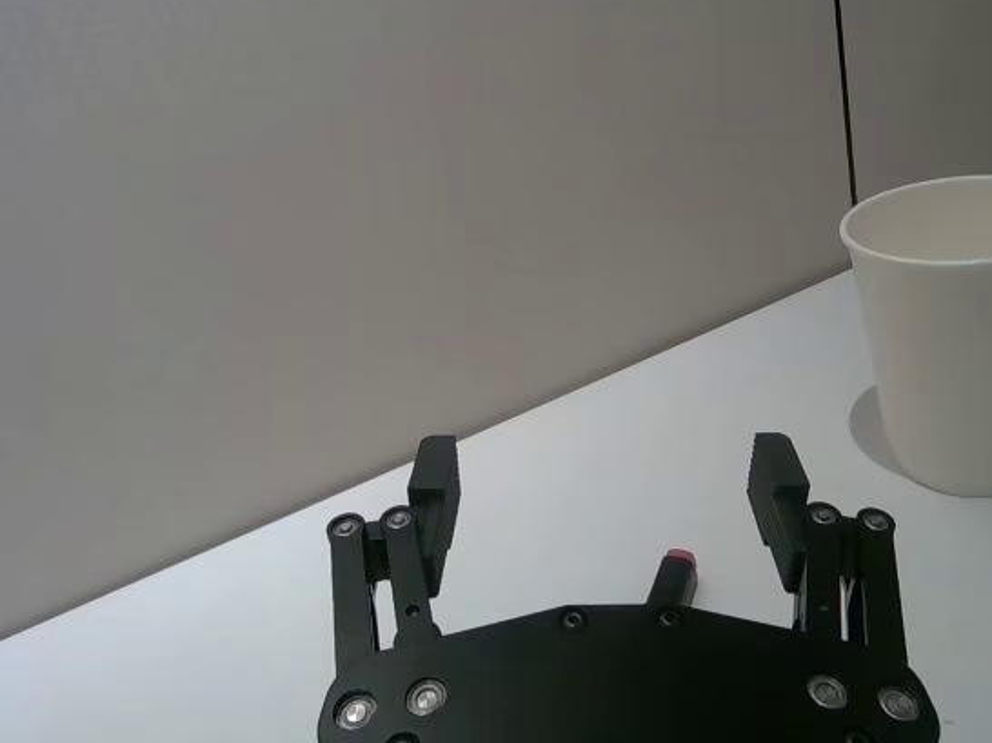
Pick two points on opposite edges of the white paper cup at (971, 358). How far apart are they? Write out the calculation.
True size ≈ 13.1 cm
Endpoints: (971, 177), (971, 495)
Apparent size = 495 - 177 = 318 px
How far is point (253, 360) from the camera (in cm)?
36.7
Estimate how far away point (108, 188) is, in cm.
31.7
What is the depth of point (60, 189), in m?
0.311
